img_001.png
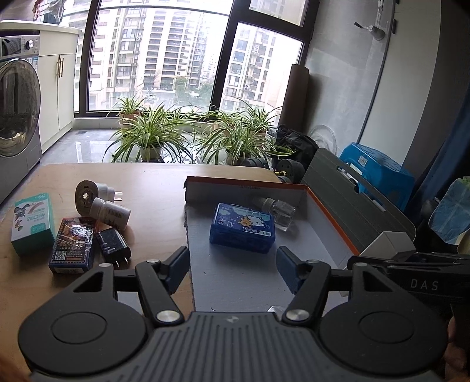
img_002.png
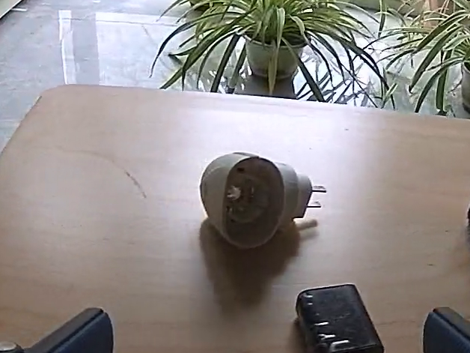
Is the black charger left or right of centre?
right
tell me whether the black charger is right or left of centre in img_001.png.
left
